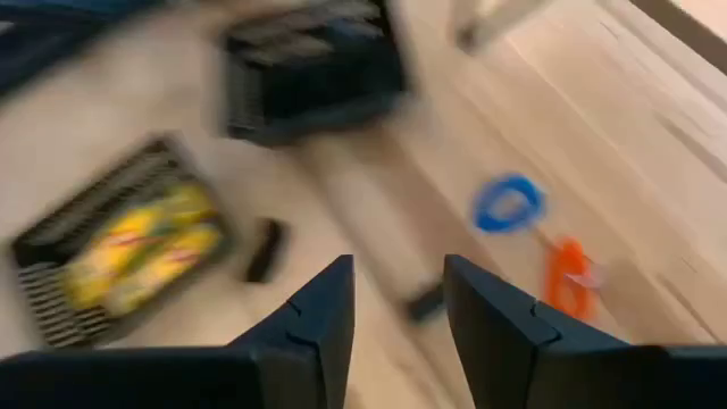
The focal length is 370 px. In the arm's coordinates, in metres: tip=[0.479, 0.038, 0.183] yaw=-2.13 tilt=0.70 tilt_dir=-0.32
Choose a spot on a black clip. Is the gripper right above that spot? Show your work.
Black clip: at (264, 247)
Spot straight below the gripper: (433, 302)
Gap right in the image: about -0.135 m
Gap up in the image: about 0.044 m
Image right, in the arm's axes = (cos(yaw), sin(yaw)) = (cos(-2.13), sin(-2.13)) = (-0.531, -0.848)
Image up, in the arm's axes = (-sin(yaw), cos(yaw)) = (0.848, -0.531)
Move = gap right * image right + gap up * image up = -0.135 * (-0.531, -0.848) + 0.044 * (0.848, -0.531) = (0.109, 0.091) m
Goal = tip + move = (0.479, 0.038) + (0.109, 0.091) = (0.588, 0.129) m
Length of the move = sqrt(0.109^2 + 0.091^2) = 0.142 m
Lined up (within 0.02 m)? 0.142 >= 0.02, so no
